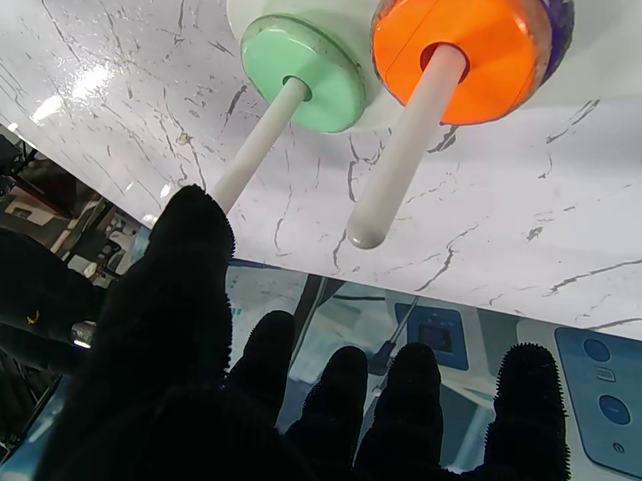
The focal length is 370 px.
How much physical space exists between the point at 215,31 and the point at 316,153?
0.09m

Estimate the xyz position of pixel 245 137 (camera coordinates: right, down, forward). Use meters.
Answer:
(-0.057, -0.076, 0.272)

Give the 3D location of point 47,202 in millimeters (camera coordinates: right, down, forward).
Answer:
(-1204, -166, 1564)

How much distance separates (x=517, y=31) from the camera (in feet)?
0.30

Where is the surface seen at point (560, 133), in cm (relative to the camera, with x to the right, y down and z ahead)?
(9.6, -4.3, 15.1)

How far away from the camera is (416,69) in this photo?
0.373 feet

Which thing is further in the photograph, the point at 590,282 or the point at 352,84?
the point at 590,282

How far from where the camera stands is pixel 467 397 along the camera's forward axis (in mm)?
455

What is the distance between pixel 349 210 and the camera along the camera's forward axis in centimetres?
29.0

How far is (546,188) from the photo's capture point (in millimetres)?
179

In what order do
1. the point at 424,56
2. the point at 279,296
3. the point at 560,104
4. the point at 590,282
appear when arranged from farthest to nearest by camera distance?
the point at 279,296, the point at 590,282, the point at 560,104, the point at 424,56

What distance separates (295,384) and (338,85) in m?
0.54

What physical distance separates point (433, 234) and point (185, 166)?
0.26 meters

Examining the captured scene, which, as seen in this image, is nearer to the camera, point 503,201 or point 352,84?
point 352,84

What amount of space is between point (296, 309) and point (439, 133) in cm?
57.5

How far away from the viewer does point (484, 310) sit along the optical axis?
1.722ft

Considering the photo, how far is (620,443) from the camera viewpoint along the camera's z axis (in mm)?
361

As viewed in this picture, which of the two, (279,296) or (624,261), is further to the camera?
(279,296)

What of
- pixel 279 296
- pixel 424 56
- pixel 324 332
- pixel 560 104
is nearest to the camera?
pixel 424 56

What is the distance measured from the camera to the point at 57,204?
1.57 meters

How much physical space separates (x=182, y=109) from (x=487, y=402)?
0.46m

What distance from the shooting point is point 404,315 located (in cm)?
58.6

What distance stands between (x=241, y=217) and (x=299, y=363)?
1.005 feet
